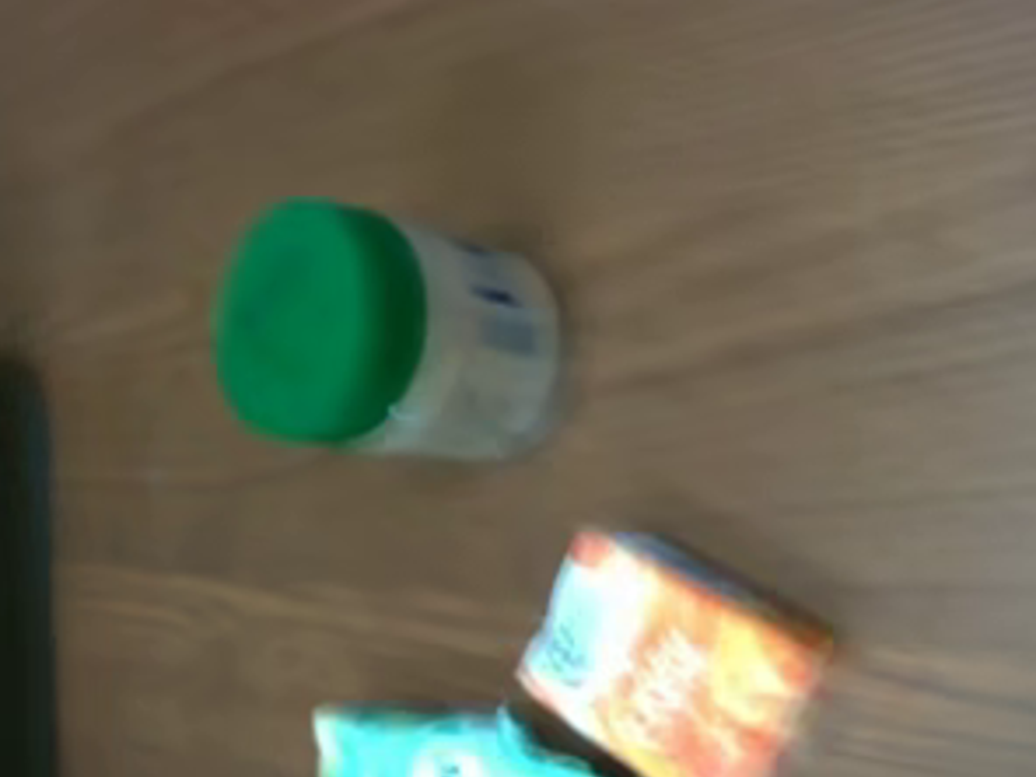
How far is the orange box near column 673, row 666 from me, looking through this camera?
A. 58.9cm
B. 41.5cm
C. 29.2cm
C
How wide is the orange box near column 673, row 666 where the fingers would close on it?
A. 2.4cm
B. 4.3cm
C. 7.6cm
C
